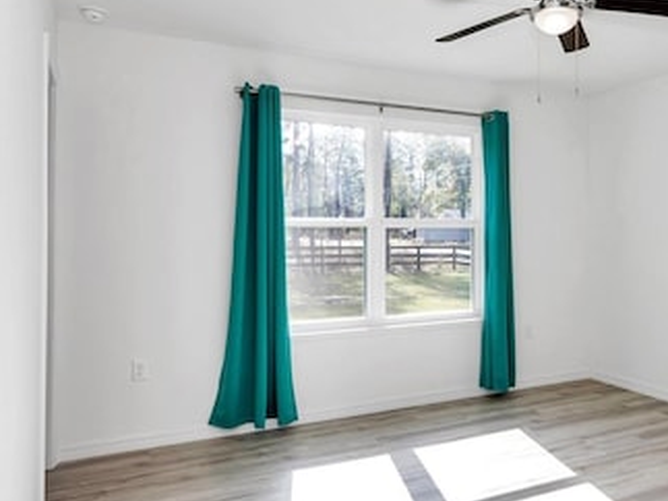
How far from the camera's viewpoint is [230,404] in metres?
4.13

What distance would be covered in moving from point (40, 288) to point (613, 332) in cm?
428

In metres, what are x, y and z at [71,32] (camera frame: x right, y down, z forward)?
(-1.50, -1.29, 3.86)

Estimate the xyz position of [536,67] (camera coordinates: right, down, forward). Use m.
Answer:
(1.51, -1.36, 4.31)

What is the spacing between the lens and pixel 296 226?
174 inches

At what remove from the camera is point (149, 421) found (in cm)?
409

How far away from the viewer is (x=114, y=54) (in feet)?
12.9

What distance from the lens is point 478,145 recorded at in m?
4.88

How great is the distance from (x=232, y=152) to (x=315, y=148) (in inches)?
23.5

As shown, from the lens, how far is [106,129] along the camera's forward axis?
395 centimetres

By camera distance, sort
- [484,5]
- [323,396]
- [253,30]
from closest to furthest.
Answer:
1. [484,5]
2. [253,30]
3. [323,396]

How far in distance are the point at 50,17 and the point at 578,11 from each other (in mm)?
2637

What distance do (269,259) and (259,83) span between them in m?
1.20

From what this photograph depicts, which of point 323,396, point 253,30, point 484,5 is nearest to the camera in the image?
point 484,5

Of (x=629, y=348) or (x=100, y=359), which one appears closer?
(x=100, y=359)

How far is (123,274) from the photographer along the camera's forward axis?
4015 millimetres

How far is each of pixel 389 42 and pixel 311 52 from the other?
2.01 feet

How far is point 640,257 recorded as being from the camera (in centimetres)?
472

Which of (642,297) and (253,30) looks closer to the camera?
(253,30)

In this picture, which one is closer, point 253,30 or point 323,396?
point 253,30

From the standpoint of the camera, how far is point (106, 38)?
12.8 ft

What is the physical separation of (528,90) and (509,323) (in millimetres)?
1979

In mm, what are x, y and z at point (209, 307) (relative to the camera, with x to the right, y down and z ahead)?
(-762, 356, 4178)
